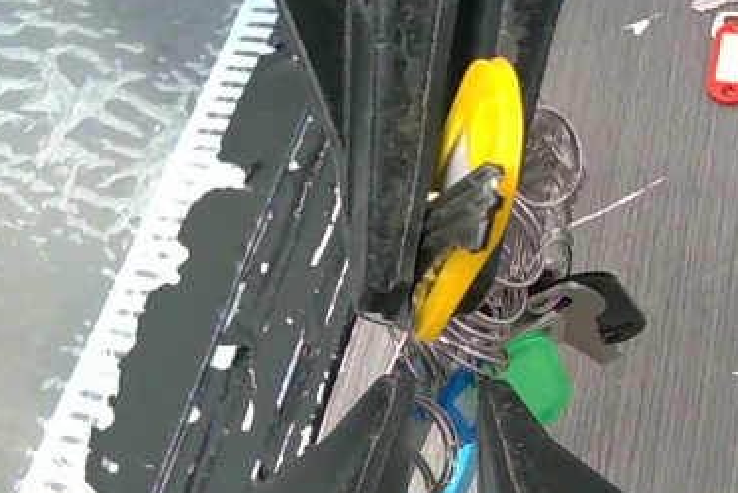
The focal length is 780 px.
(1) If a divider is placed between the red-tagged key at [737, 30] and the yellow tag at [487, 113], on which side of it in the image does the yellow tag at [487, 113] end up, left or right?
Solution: left
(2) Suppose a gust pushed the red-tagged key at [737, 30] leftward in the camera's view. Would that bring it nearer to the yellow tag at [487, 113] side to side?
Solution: yes
